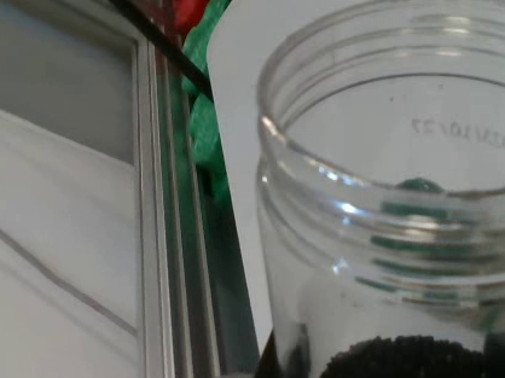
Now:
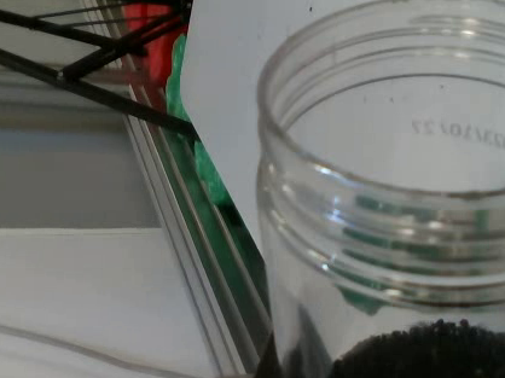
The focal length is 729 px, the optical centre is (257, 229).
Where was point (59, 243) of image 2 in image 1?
[29, 138]
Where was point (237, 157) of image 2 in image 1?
[246, 123]
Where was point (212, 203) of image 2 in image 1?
[192, 161]
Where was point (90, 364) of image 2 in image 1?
[18, 263]
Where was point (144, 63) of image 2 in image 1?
[173, 3]
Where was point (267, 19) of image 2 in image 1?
[331, 5]
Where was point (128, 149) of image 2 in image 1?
[126, 78]
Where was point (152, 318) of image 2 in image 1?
[94, 245]
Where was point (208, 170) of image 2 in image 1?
[200, 128]
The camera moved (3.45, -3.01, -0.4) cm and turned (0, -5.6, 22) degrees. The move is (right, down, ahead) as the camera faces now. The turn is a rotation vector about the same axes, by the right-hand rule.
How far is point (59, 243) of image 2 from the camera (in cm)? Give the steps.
In image 1: (29, 138)
Lens distortion: small
Corrected for the turn = (29, 138) rotated by (0, 5.6, -22) degrees = (87, 217)
Shift in x = 87 - 59 = 28 px
Pixels from centre = 87 - 257 = -170 px
Depth = (focal length · move right - pixels from centre · move ahead) / shift = (729 · 3.45 - (-170) · (-0.4)) / 28 = (2515.05 - 68) / 28 = 2447.05 / 28 = 87.4 cm
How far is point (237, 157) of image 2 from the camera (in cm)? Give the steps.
In image 1: (246, 123)
Lens distortion: small
Corrected for the turn = (246, 123) rotated by (0, 5.6, -22) degrees = (277, 121)
Shift in x = 277 - 237 = 40 px
Pixels from centre = 277 - 257 = 20 px
Depth = (focal length · move right - pixels from centre · move ahead) / shift = (729 · 3.45 - 20 · (-0.4)) / 40 = (2515.05 - (-8)) / 40 = 2523.05 / 40 = 63.1 cm
